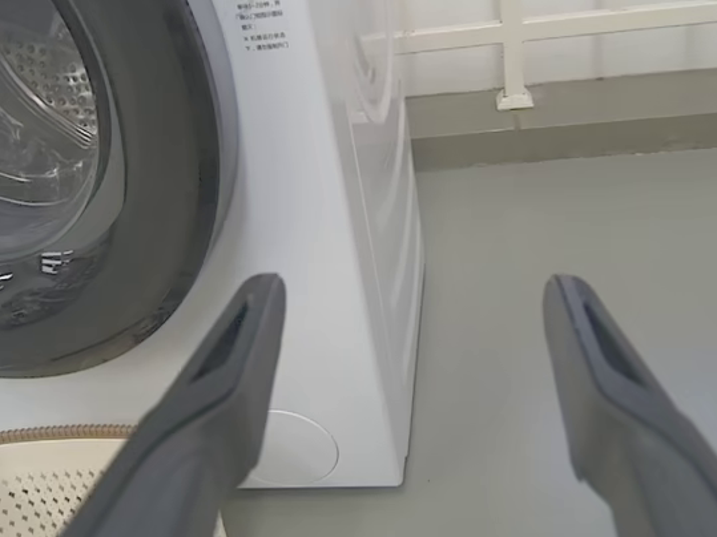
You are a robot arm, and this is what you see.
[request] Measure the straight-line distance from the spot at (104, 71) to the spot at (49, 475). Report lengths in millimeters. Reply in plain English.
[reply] Going straight from the spot at (104, 71) to the spot at (49, 475) covers 394 mm.
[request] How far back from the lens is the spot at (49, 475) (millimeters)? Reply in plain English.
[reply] The camera is separated from the spot at (49, 475) by 615 mm.
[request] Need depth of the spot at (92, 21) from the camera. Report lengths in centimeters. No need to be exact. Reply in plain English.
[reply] The spot at (92, 21) sits 37 cm from the camera.
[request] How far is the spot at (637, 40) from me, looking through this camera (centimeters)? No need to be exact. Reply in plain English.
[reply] In camera coordinates, the spot at (637, 40) has a depth of 117 cm.
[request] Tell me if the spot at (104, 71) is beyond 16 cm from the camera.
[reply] Yes.
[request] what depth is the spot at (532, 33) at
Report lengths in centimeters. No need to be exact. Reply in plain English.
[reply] The spot at (532, 33) is at a depth of 110 cm.
